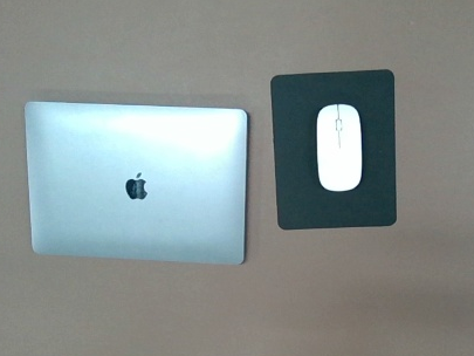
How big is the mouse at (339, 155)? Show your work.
Actual span ≈ 11.3 cm
Opposite edges: (339, 104), (339, 191)
Span in pixels = 191 - 104 = 87 px
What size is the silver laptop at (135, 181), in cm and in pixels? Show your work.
Actual span ≈ 30.5 cm
Opposite edges: (28, 178), (244, 186)
Span in pixels = √((244 - 28)² + (186 - 178)²) = 216 px
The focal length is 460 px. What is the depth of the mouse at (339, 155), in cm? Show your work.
Depth = focal length · actual span / span in pixels = 460 · 11.3 / 87 = 59.7 cm
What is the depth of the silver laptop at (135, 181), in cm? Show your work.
Depth = focal length · actual span / span in pixels = 460 · 30.5 / 216 = 65.0 cm
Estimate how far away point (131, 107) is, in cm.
61.0
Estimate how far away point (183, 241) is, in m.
0.636
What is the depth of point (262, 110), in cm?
61.1
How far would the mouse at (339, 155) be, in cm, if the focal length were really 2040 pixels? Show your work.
Depth = focal length · actual span / span in pixels = 2040 · 11.3 / 87 = 265.0 cm
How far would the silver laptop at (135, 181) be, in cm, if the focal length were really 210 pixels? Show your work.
Depth = focal length · actual span / span in pixels = 210 · 30.5 / 216 = 29.7 cm
